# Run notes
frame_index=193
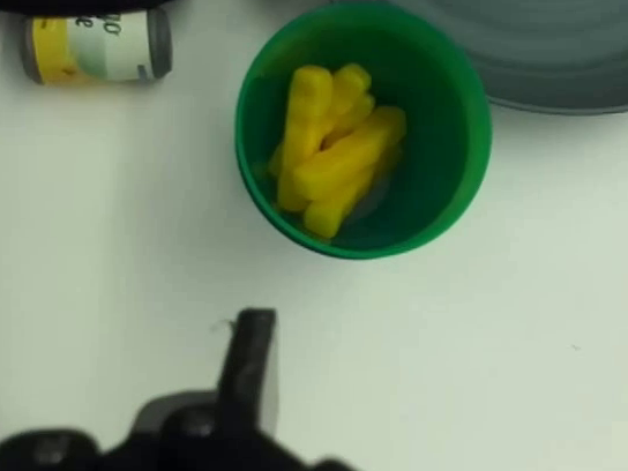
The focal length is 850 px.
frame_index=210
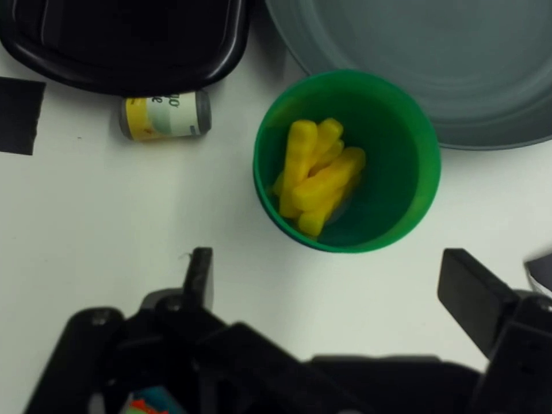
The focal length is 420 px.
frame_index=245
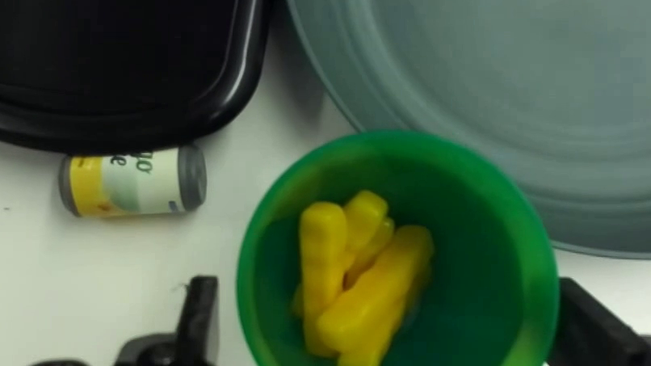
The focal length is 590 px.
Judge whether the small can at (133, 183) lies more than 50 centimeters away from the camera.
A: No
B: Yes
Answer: A
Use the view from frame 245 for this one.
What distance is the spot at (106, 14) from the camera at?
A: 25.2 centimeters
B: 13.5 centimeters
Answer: A
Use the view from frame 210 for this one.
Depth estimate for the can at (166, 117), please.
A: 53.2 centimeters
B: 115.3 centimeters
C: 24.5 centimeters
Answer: C
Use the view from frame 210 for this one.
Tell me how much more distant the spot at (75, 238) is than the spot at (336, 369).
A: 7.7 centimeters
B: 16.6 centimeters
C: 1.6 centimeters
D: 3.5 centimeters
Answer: B
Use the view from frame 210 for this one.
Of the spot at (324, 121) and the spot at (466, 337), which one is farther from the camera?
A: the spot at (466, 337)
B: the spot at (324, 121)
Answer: A
